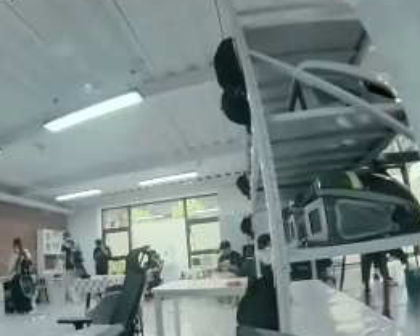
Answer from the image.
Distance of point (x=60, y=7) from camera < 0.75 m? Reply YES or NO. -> NO.
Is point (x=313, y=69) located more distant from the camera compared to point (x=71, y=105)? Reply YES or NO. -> NO.
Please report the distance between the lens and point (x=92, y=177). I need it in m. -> 4.06 m.
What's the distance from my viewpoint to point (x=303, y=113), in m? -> 0.75 m.
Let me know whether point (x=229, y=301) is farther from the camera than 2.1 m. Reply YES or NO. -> YES.
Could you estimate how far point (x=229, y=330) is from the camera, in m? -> 2.51 m.
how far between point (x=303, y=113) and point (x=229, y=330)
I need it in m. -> 2.74 m.
